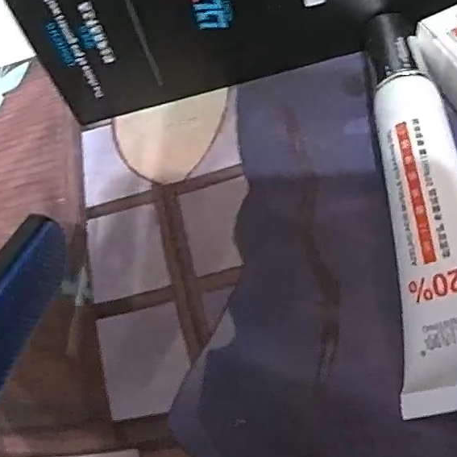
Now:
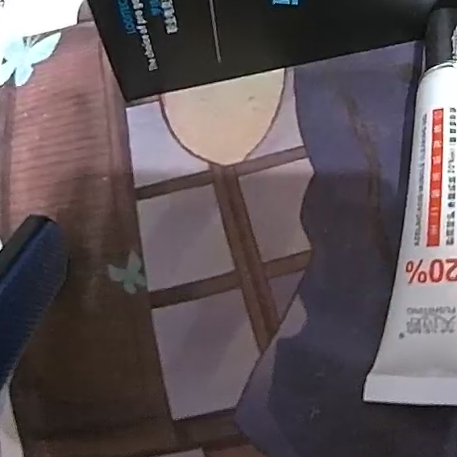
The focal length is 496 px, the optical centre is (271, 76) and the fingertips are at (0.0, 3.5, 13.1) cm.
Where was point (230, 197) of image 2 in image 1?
[170, 215]
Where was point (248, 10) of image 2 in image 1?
[181, 35]
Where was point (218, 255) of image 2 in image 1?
[156, 270]
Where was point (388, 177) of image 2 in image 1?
[325, 192]
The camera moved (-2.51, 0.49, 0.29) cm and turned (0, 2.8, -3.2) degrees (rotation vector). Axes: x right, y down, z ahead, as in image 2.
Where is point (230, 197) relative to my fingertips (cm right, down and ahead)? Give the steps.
In image 1: (170, 215)
Lens distortion: small
Without the rotation = (170, 215) rotated by (0, -2.8, 3.2) degrees = (137, 210)
Shift in x = 137 - 230 = -93 px
Pixels from centre = 137 - 271 = -134 px
Depth = (focal length * move right - pixels from centre * move ahead) / shift = (496 * (-2.51) - (-134) * 0.29) / (-93) = (-1244.96 - (-38.86)) / (-93) = -1206.1 / (-93) = 13.0 cm
Right of the camera = (x - centre x) * depth / focal length = (230 - 271) * 13.0 / 496 = -1.1 cm
Down from the camera = (y - centre y) * depth / focal length = (197 - 76) * 13.0 / 496 = 3.2 cm
From the fingertips = (right, down, depth) - fingertips = (-1.1, 3.2, 13.0) - (0.0, 3.5, 13.1) = (-1.1, -0.3, -0.1) cm
Between the fingers? yes
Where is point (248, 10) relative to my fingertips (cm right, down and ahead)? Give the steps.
In image 1: (181, 35)
Lens distortion: small
Without the rotation = (181, 35) rotated by (0, -2.8, 3.2) degrees = (158, 29)
Shift in x = 158 - 248 = -90 px
Pixels from centre = 158 - 271 = -113 px
Depth = (focal length * move right - pixels from centre * move ahead) / shift = (496 * (-2.51) - (-113) * 0.29) / (-90) = (-1244.96 - (-32.77)) / (-90) = -1212.19 / (-90) = 13.5 cm
Right of the camera = (x - centre x) * depth / focal length = (248 - 271) * 13.5 / 496 = -0.6 cm
Down from the camera = (y - centre y) * depth / focal length = (10 - 76) * 13.5 / 496 = -1.8 cm
From the fingertips = (right, down, depth) - fingertips = (-0.6, -1.8, 13.5) - (0.0, 3.5, 13.1) = (-0.6, -5.3, 0.4) cm
Between the fingers? no
